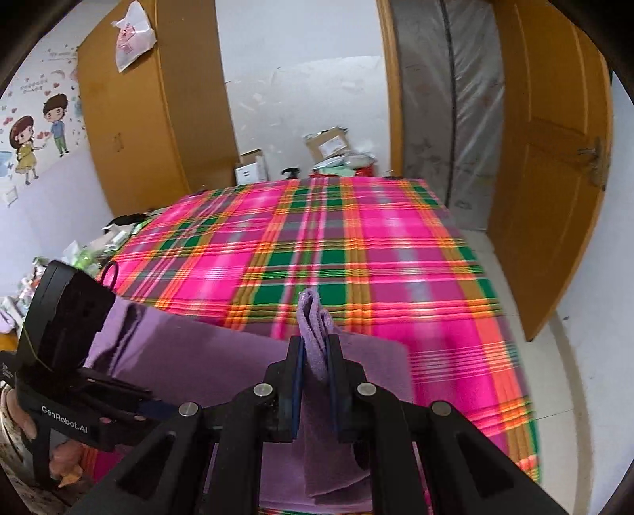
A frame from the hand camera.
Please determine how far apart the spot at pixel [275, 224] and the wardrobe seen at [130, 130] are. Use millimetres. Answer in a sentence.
The direct distance between the spot at pixel [275, 224] and the wardrobe seen at [130, 130] works out to 1135 millimetres.
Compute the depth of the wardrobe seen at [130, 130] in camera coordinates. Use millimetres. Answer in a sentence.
The wardrobe seen at [130, 130] lies at roughly 796 millimetres from the camera.
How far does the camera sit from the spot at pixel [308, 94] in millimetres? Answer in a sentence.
The spot at pixel [308, 94] is at a depth of 1082 millimetres.
